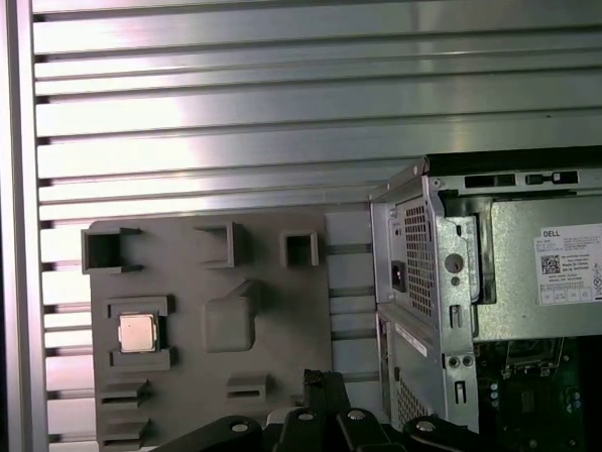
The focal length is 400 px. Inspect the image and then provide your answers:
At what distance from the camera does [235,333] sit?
22.6cm

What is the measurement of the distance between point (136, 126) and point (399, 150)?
25.2 cm

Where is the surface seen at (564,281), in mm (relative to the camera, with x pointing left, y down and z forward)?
(-144, 31, 216)

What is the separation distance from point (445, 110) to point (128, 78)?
30.5 centimetres

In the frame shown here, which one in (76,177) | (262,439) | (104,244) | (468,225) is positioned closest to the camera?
(262,439)

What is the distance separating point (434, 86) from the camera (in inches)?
15.06

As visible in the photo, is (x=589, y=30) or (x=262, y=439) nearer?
(x=262, y=439)

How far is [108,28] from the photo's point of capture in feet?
1.25

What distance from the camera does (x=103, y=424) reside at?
359mm

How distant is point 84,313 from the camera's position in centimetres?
37.1

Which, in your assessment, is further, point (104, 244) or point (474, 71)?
point (474, 71)

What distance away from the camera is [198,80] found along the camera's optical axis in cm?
38.1

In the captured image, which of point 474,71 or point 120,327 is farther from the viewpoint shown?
point 474,71

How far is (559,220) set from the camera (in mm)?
216

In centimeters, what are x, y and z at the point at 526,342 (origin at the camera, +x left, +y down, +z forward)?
(-20.1, 10.3, 35.0)

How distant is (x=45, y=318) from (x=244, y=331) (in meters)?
0.26

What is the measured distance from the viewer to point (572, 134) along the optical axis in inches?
15.00

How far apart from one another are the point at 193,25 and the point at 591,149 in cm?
34.6

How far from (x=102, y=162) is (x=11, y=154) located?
8.7cm

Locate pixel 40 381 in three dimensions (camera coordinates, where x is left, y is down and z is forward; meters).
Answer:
(0.244, 0.146, 0.369)

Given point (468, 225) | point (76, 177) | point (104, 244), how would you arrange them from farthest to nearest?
1. point (76, 177)
2. point (104, 244)
3. point (468, 225)

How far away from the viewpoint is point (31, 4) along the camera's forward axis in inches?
15.10

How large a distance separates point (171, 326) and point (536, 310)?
0.958 feet
